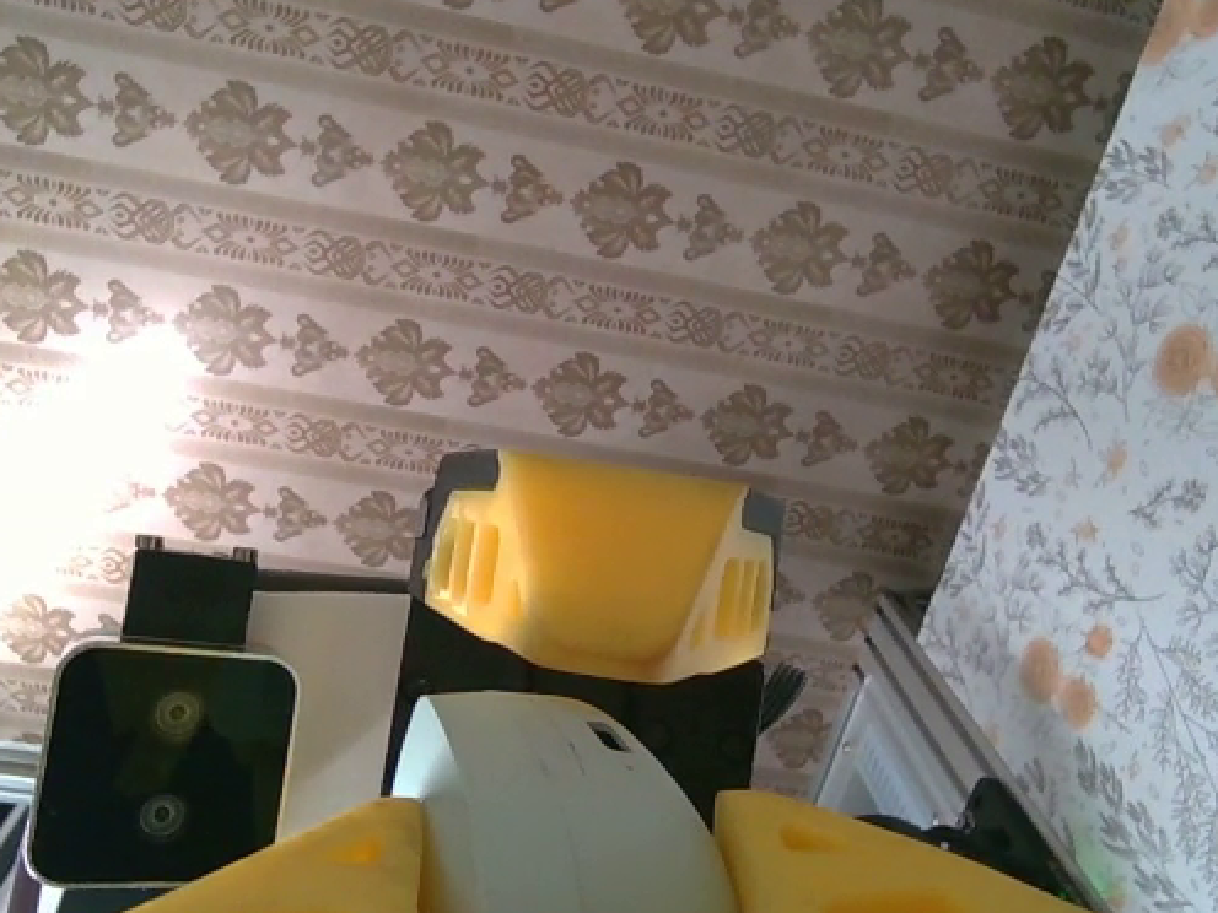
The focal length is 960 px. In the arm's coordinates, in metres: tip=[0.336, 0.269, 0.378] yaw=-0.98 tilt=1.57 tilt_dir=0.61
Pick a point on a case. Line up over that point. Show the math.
Case: at (558, 872)
Spot straight below the gripper: (576, 843)
Gap right in the image: about 0.012 m
Gap up in the image: about -0.014 m
Image right, in the arm's axes = (cos(yaw), sin(yaw)) = (cos(-0.98), sin(-0.98)) = (0.557, -0.830)
Image up, in the arm's axes = (-sin(yaw), cos(yaw)) = (0.830, 0.557)
Move = gap right * image right + gap up * image up = 0.012 * (0.557, -0.830) + (-0.014) * (0.830, 0.557) = (-0.005, -0.018) m
Goal = tip + move = (0.336, 0.269) + (-0.005, -0.018) = (0.331, 0.251) m
Distance to move = sqrt((-0.005)^2 + (-0.018)^2) = 0.019 m
Already lined up (within 0.02 m)? 0.019 < 0.02, so yes
